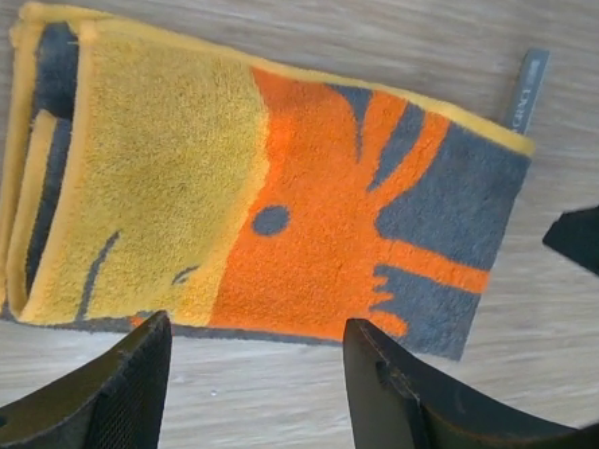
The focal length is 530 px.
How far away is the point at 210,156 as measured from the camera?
0.215 meters

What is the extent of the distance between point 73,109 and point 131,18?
0.159 feet

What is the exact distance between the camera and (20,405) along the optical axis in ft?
0.264

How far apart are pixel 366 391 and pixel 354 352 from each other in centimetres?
1.6

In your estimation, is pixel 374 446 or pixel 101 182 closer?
pixel 374 446

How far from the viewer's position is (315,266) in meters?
0.257

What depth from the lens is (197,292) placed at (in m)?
0.230

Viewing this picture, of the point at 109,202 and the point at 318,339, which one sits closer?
the point at 109,202

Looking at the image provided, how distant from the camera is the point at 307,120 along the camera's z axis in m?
0.233

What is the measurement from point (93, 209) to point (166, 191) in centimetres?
2.9

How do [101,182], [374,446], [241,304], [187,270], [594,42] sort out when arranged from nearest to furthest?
1. [374,446]
2. [101,182]
3. [187,270]
4. [241,304]
5. [594,42]

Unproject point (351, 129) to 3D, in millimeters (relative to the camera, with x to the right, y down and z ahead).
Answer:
(24, -43, 246)

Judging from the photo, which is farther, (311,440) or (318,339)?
(311,440)

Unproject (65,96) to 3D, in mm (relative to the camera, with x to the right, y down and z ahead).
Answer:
(-89, -49, 199)

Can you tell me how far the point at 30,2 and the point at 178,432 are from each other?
202 mm

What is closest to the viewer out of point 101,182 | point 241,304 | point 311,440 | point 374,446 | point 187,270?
point 374,446

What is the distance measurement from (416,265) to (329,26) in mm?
127

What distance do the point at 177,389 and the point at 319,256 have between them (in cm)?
9.6

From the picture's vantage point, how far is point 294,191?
0.243 meters

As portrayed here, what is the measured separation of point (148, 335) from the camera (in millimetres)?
121

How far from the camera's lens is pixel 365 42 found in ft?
0.865

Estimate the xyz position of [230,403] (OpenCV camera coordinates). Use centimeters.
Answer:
(-3.6, 9.3, 26.7)

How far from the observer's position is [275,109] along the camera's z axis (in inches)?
8.85
